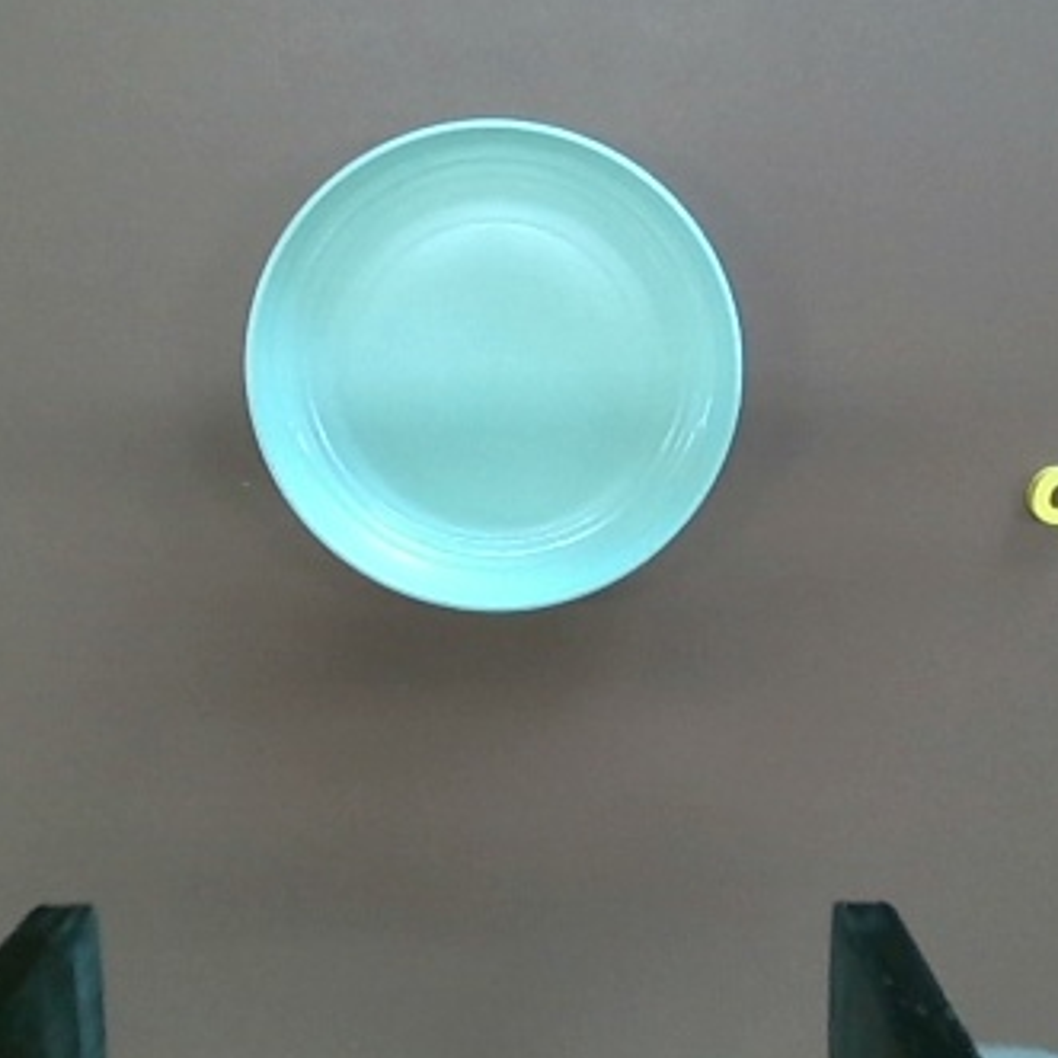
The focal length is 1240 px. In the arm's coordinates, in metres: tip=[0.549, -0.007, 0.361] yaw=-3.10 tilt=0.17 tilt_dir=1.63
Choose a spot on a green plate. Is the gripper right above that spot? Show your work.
Green plate: pixel (497, 337)
Going straight down, the gripper lands at: (518, 389)
Gap right in the picture: about -0.008 m
Gap up in the picture: about 0.022 m
Picture right, in the arm's axes = (cos(yaw), sin(yaw)) = (cos(-3.10), sin(-3.10)) = (-0.999, -0.042)
Picture up, in the arm's axes = (-sin(yaw), cos(yaw)) = (0.042, -0.999)
Move = gap right * picture right + gap up * picture up = -0.008 * (-0.999, -0.042) + 0.022 * (0.042, -0.999) = (0.009, -0.022) m
Goal = tip + move = (0.549, -0.007) + (0.009, -0.022) = (0.558, -0.029) m
Length of the move = sqrt(0.009^2 + (-0.022)^2) = 0.024 m
Lined up (within 0.02 m)? 0.024 >= 0.02, so no
